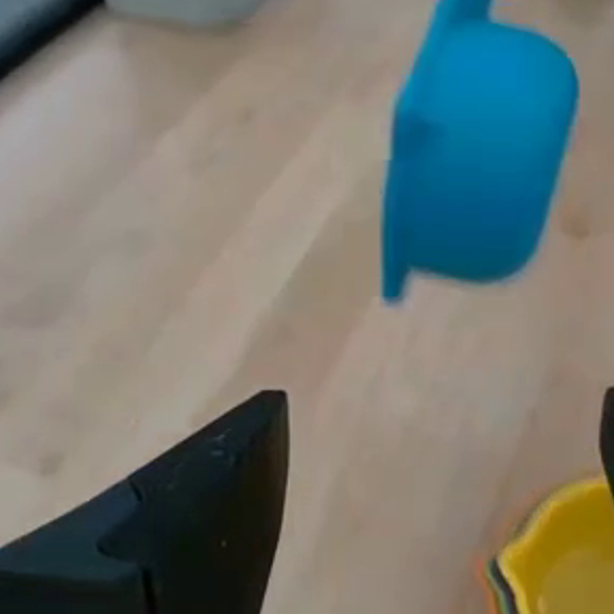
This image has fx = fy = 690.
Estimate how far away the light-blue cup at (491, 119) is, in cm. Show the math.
True size ≈ 3.9 cm
Edges: (400, 99), (568, 137)
Size in pixels = √((568 - 400)² + (137 - 99)²) = 172 px
Distance from the camera = focal length × true size / size in pixels = 690 × 3.9 / 172 = 15.6 cm
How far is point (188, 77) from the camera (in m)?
0.503
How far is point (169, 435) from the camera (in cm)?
31.5
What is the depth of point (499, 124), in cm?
14.4
